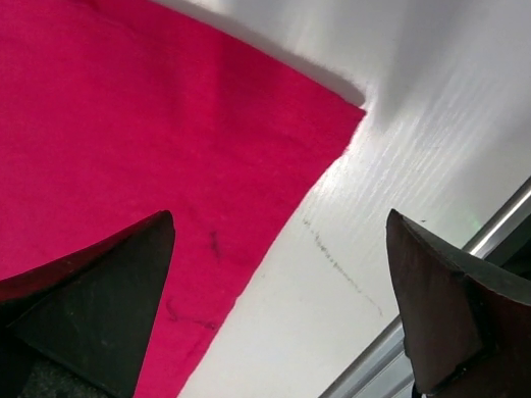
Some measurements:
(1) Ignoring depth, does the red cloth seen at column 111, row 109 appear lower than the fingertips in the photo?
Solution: Nope.
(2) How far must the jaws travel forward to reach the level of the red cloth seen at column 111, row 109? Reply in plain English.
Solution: Approximately 4.8 cm.
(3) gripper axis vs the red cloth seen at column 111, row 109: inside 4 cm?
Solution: Nope.
